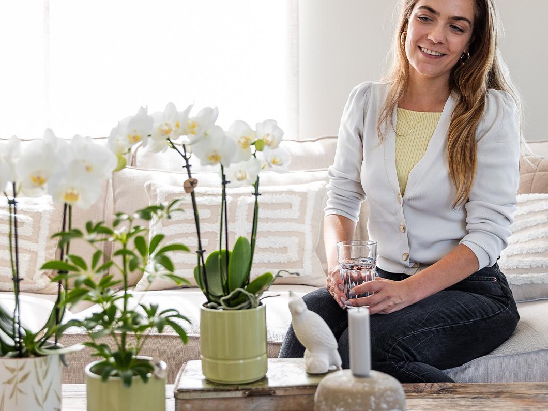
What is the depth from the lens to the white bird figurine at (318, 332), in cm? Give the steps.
Edges: (292, 291), (318, 374)
Real span parallel to the image plane ≈ 13.9 cm
Apparent span = √((318 - 292)² + (374 - 291)²) = 87 px
Focal length ≈ 690 px
Distance from the camera = focal length · real span / apparent span = 690 · 13.9 / 87 = 110.2 cm
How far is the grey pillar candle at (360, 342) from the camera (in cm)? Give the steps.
Edges: (358, 306), (360, 377)
Real span parallel to the image plane ≈ 9.1 cm
Apparent span = √((360 - 358)² + (377 - 306)²) = 71 px
Distance from the camera = focal length · real span / apparent span = 690 · 9.1 / 71 = 88.4 cm
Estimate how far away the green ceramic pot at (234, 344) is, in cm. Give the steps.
Edges: (233, 309), (233, 384)
Real span parallel to the image plane ≈ 11.4 cm
Apparent span = 384 - 309 = 75 px
Distance from the camera = focal length · real span / apparent span = 690 · 11.4 / 75 = 104.9 cm
